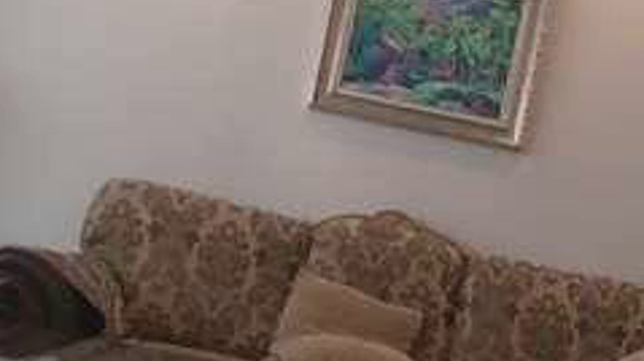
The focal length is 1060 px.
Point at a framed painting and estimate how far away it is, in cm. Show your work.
Pixel: (435, 39)
Edge pixels: (328, 22), (534, 64)
Apparent size = √((534 − 328)² + (64 − 22)²) = 210 px
Physical size ≈ 77.3 cm
Distance = focal length × physical size / apparent size = 1060 × 77.3 / 210 = 390.2 cm
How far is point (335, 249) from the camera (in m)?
3.583
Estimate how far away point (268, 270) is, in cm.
352.0
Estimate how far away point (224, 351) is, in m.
3.439
